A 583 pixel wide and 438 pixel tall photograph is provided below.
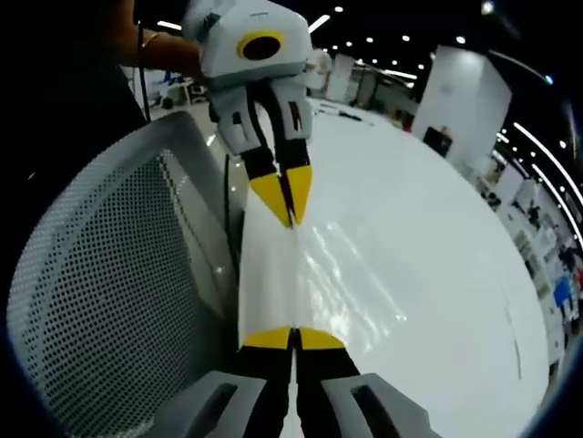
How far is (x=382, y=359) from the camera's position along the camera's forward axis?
16.1cm

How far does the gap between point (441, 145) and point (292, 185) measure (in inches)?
99.58

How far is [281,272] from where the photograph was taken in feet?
0.712

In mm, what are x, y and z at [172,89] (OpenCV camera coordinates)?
(-2683, -3222, 2763)

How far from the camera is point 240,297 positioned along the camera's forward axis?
0.188 m

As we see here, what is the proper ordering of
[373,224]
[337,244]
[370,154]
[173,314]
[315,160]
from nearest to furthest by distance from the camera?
[173,314] < [337,244] < [373,224] < [315,160] < [370,154]

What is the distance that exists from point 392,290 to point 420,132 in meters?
2.881

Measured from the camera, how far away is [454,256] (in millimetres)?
292

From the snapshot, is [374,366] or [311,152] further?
[311,152]

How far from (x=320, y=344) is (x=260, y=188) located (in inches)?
4.43

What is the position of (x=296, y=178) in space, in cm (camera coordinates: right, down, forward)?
(0.3, -4.2, 14.3)

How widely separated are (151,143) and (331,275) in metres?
0.243

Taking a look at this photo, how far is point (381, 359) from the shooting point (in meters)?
0.161

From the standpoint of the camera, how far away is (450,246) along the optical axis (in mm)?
311

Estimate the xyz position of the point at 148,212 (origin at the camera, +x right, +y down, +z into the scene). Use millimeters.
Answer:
(-128, -19, 135)

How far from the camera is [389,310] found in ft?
0.664

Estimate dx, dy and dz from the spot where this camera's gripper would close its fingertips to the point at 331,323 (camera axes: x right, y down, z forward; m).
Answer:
(0.029, 0.039, 0.057)

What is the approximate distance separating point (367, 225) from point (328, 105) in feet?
3.836

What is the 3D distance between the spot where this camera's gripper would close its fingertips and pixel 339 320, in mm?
81

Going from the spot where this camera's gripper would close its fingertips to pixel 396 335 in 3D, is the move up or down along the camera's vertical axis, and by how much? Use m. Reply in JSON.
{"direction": "down", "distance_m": 0.064}

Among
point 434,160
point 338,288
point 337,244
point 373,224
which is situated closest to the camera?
point 338,288

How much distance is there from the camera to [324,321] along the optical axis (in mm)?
186

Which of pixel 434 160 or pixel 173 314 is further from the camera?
pixel 434 160

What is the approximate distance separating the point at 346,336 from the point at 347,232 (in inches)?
6.04

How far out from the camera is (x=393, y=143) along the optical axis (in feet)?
2.454

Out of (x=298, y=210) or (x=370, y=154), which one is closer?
(x=298, y=210)

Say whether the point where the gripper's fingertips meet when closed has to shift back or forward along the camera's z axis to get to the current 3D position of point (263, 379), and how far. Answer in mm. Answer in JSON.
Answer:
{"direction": "back", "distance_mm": 71}
